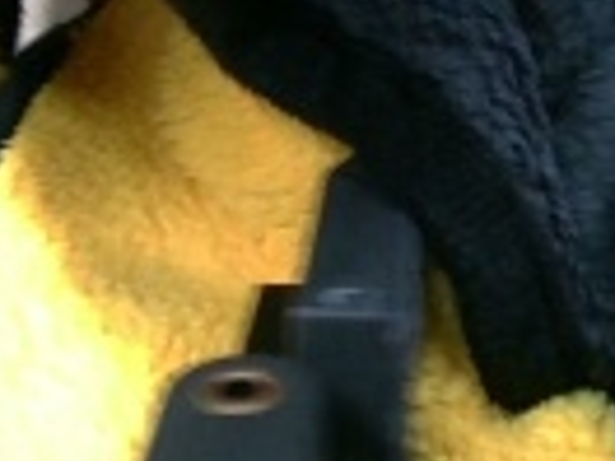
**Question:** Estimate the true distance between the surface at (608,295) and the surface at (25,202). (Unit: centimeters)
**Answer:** Roughly 5.4 cm

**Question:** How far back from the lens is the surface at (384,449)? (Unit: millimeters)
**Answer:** Roughly 74 mm

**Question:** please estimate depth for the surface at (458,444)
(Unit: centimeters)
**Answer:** Roughly 8.3 cm

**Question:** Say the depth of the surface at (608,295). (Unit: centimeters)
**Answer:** Roughly 8.9 cm

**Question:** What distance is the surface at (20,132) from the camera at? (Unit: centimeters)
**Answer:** Roughly 10.1 cm

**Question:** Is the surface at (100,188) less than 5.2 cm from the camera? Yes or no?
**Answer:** No

